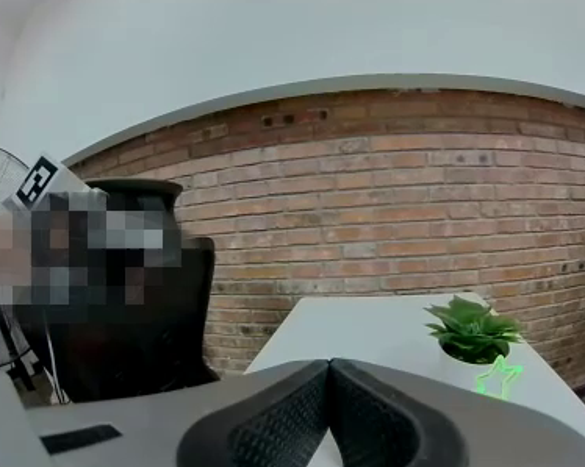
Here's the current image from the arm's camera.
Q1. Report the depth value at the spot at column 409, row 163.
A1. Around 0.711 metres.

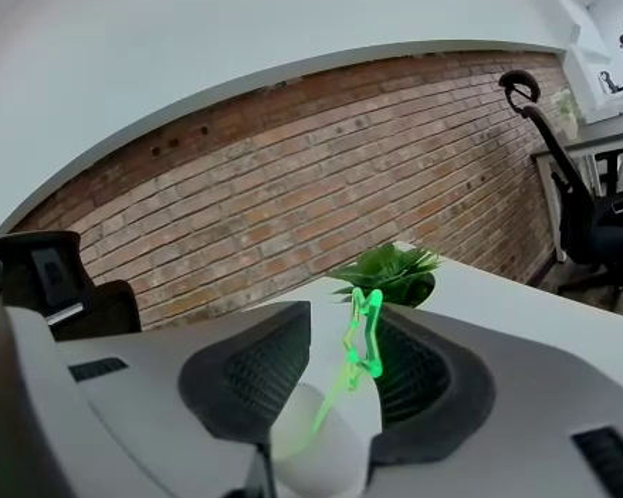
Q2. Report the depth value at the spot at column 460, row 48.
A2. Around 0.618 metres.

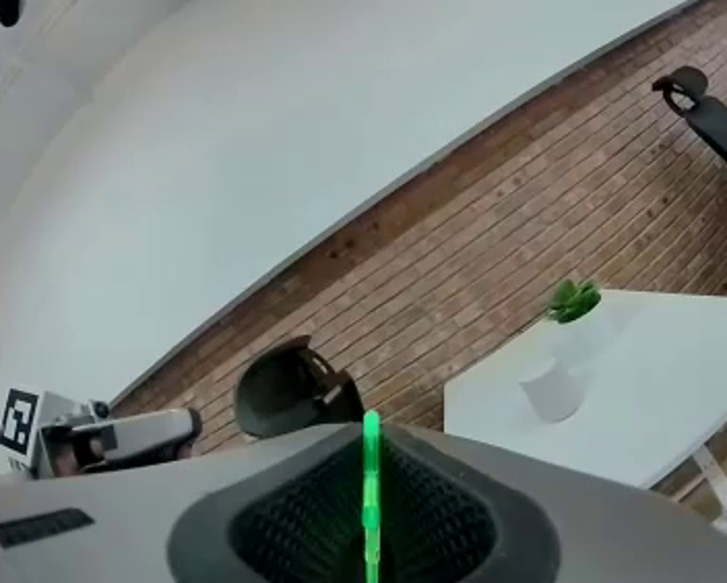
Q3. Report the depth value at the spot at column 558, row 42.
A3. Around 0.903 metres.

